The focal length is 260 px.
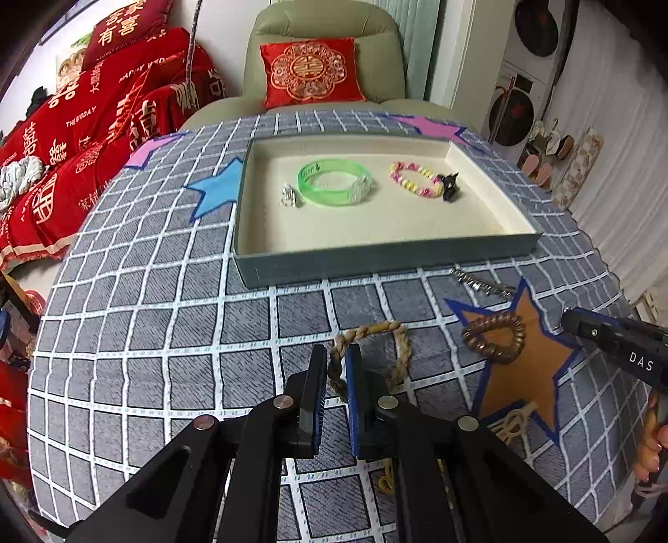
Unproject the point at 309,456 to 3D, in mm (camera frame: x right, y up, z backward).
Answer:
(-8, -50, -63)

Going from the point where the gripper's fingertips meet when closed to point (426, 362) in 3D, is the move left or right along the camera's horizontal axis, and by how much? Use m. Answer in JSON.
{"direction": "right", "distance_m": 0.059}

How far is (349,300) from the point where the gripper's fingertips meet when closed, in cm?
5.9

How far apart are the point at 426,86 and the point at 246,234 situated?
4.691 feet

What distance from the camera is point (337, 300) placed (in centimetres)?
18.3

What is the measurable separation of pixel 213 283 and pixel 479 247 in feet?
0.727

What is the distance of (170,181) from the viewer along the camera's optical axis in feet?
0.899

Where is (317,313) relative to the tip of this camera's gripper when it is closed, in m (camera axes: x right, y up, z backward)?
(-0.013, 0.016, -0.046)

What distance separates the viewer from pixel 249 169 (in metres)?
0.249

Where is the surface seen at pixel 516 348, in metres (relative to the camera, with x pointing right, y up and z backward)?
(0.136, -0.048, -0.157)

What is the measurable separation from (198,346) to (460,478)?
0.164 metres

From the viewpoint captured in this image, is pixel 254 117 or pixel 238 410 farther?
pixel 254 117

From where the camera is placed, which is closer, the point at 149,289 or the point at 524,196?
the point at 149,289

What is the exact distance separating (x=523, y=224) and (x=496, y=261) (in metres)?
0.068

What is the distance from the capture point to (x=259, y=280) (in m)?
0.177

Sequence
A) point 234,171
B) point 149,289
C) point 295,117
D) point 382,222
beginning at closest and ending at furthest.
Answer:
point 149,289
point 382,222
point 234,171
point 295,117

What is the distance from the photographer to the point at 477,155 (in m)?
0.391

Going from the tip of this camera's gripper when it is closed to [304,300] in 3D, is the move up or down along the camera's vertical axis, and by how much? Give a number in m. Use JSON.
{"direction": "up", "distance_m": 0.024}

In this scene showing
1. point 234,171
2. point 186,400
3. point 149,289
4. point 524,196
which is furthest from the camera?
point 524,196

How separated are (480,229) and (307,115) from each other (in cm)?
38.9

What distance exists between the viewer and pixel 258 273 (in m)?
0.171

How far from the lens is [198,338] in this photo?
15.6cm

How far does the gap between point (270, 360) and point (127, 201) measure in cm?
30.7

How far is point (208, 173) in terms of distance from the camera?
0.928 ft

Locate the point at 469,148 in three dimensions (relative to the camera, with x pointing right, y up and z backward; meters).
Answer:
(0.263, 0.272, -0.408)

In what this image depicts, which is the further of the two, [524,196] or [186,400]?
[524,196]

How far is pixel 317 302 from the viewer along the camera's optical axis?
0.181 meters
